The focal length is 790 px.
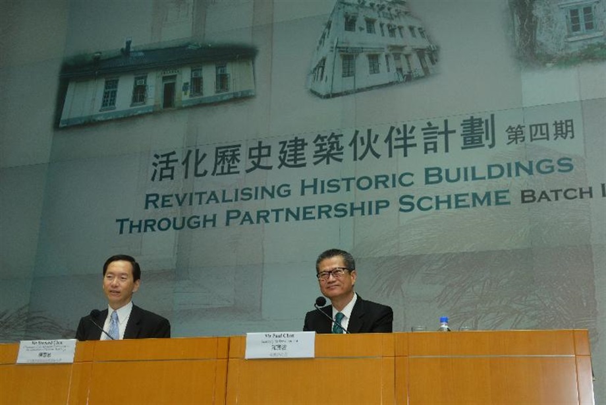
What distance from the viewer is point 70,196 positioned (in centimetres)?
520

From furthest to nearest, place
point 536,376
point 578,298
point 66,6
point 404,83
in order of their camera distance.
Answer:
point 66,6
point 404,83
point 578,298
point 536,376

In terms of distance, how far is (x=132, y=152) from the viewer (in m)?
5.15

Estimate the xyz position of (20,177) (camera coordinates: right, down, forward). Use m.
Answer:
(-1.92, -0.17, 5.38)

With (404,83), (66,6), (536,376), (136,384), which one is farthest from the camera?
(66,6)

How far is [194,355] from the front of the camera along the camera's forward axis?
2.72 m

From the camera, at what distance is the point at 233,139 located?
493 cm

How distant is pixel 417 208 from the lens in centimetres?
434

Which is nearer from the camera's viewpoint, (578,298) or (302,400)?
(302,400)

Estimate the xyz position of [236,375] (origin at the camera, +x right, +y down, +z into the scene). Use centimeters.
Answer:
(-22, 58, 264)

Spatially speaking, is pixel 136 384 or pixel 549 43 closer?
pixel 136 384

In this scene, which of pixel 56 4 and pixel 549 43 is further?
pixel 56 4

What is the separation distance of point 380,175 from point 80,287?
1.99 meters

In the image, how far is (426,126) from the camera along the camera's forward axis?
4.48m

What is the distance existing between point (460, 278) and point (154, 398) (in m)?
1.95

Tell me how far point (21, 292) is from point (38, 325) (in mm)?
282

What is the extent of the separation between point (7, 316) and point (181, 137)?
5.17 feet

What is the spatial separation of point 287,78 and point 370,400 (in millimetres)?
2871

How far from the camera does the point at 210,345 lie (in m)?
2.71

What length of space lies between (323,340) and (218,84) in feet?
9.34

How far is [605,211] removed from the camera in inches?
155

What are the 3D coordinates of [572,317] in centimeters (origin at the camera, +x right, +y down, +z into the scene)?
(130, 56, 384)

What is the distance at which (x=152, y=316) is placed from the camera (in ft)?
11.4
